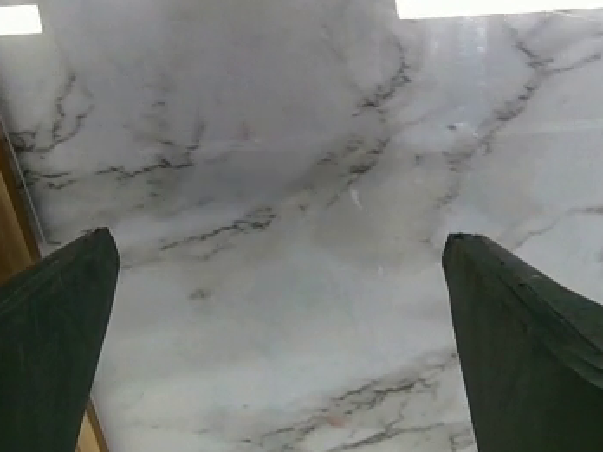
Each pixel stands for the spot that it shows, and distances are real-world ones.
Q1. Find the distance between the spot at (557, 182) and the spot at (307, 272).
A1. 0.075m

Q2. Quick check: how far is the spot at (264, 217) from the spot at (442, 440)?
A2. 0.112m

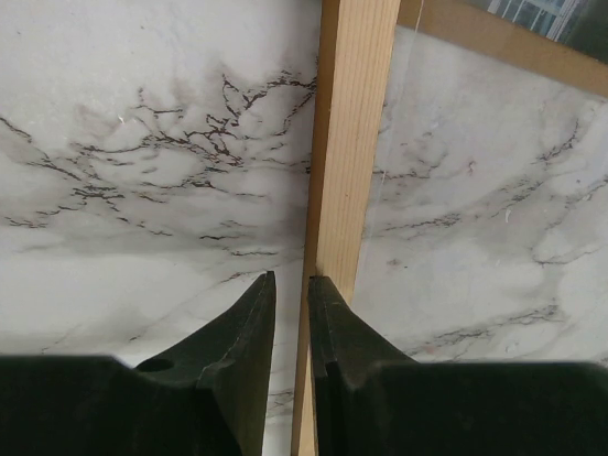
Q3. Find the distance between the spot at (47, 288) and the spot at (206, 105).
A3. 0.093m

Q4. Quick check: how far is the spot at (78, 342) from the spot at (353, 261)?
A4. 0.119m

